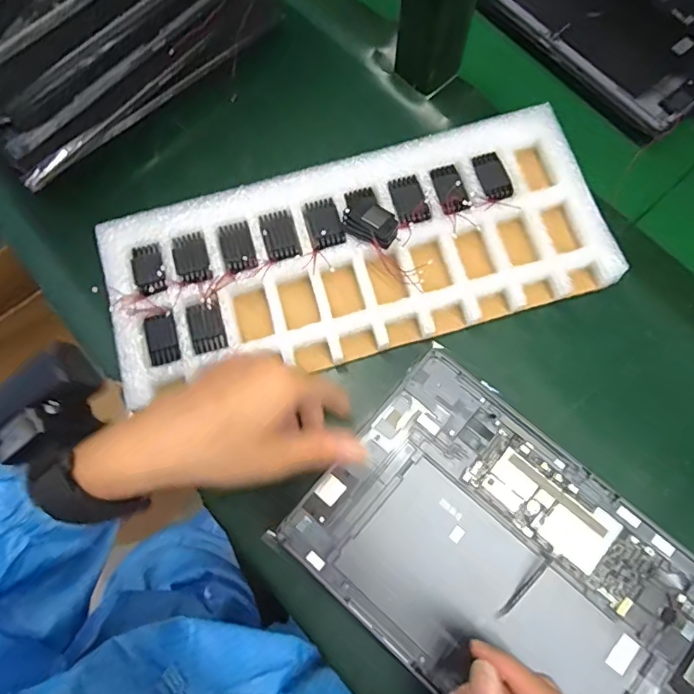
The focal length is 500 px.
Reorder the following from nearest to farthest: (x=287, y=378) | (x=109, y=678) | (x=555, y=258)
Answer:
(x=109, y=678)
(x=287, y=378)
(x=555, y=258)

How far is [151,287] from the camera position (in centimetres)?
37.1

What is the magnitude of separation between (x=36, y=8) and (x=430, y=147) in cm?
27.3

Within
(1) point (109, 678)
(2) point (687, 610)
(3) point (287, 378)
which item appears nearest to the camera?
(1) point (109, 678)

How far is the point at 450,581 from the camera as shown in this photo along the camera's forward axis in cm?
31.3

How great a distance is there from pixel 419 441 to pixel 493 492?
57 mm

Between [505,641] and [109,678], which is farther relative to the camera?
[505,641]

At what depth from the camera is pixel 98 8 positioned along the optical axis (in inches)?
12.57

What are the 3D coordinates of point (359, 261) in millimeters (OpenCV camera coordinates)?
(9, -65, 375)

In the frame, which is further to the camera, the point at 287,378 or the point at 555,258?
the point at 555,258

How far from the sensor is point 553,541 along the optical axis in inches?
12.41

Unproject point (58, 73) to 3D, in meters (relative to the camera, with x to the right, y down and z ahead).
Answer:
(-0.192, -0.182, 0.331)

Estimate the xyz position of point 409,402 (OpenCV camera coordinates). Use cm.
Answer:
(4.3, 3.8, 34.3)

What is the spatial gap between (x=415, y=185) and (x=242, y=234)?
143mm

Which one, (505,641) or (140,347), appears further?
(140,347)

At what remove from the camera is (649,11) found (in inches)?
17.60

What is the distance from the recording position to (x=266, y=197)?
0.394 m

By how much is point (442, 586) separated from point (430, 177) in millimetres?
295

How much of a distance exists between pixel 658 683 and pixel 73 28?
0.539 meters

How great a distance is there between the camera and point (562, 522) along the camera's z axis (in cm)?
31.8

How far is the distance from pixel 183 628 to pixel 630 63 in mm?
546

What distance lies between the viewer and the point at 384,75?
44.4 centimetres

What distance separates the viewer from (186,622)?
10.92 inches
